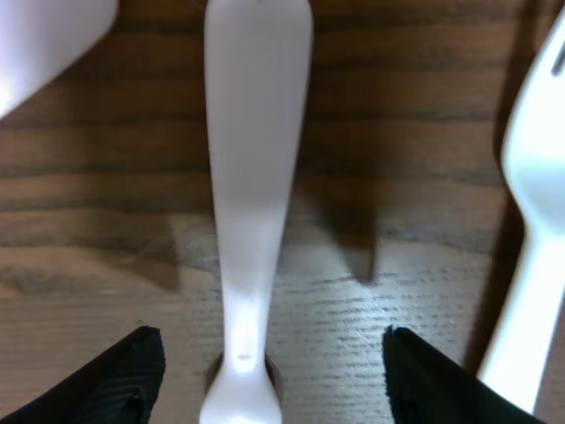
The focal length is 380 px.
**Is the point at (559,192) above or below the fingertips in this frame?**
above

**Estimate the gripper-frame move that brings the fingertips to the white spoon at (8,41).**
2.2 inches to the left, then 2.7 inches up, then 0.8 inches forward

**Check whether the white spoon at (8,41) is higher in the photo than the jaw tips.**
yes

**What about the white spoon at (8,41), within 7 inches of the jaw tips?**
yes

